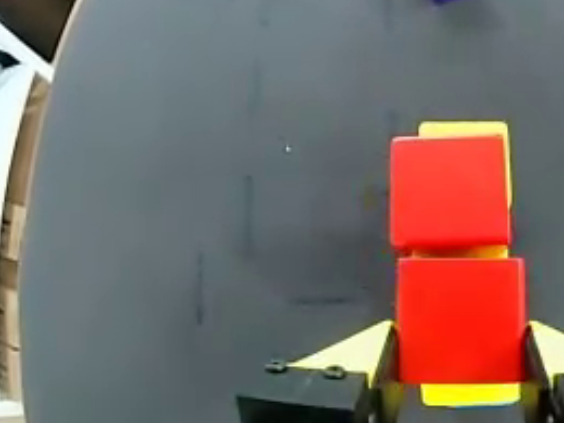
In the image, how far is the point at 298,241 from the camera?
0.254m

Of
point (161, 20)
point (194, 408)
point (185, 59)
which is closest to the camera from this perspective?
point (194, 408)

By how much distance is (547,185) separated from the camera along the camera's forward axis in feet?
0.685

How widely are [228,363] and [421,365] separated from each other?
0.574 feet

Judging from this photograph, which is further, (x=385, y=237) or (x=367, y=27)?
(x=367, y=27)

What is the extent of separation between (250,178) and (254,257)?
46 millimetres

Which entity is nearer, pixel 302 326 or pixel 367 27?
pixel 302 326

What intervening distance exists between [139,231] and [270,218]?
0.096m

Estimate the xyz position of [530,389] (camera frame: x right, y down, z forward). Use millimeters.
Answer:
(50, 41, 84)

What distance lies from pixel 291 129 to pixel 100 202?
0.500 feet

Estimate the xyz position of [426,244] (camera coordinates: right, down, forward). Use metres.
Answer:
(0.033, 0.008, 0.103)

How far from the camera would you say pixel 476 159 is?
0.352 ft

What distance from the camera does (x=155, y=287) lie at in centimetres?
28.2

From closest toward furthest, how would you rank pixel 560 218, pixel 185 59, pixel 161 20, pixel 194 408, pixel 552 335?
pixel 552 335 → pixel 560 218 → pixel 194 408 → pixel 185 59 → pixel 161 20

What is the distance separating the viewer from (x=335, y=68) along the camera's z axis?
270mm

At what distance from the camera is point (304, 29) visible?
0.285 metres

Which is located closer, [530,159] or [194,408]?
[530,159]

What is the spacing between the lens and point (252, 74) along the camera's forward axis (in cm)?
29.1

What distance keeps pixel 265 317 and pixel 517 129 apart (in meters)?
0.175

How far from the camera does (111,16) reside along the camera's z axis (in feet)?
1.196

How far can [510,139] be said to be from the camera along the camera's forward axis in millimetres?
221

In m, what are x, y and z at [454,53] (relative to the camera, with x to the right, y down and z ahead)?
(0.099, -0.094, 0.244)

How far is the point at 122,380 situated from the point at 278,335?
123mm
